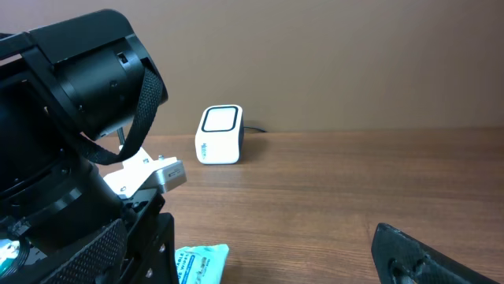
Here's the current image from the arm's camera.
- The gripper should point straight at the teal packet at column 200, row 260. How far must it move in each in-plane direction?
- left: 0.054 m, then down: 0.160 m
- How far should you strafe to line up with the small white scanner at column 219, row 133?
- left: 0.063 m
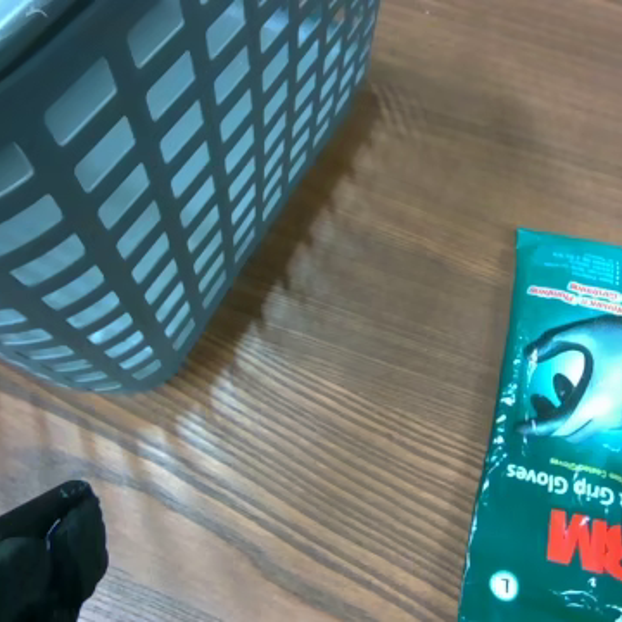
- The gripper should point straight at the basket at column 63, row 166. How far must it move in each in-plane direction?
- left: 0.091 m, then up: 0.039 m
- How far should you strafe to line up with the teal packet at column 591, row 432?
- right: 0.138 m
